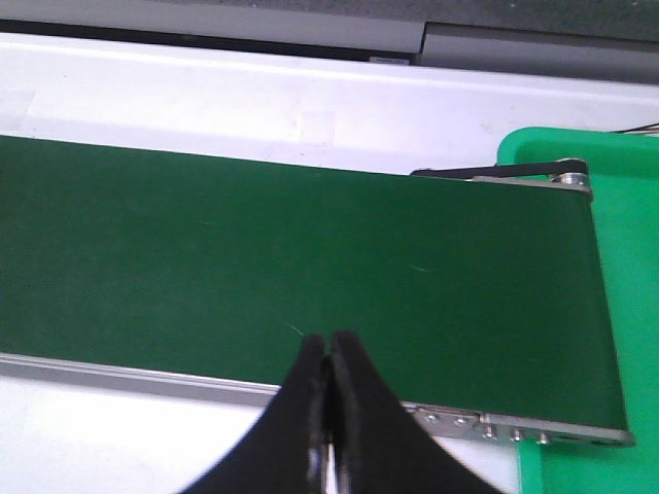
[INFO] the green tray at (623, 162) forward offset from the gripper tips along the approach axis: 309 mm
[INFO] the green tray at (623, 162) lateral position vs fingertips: Right 233 mm
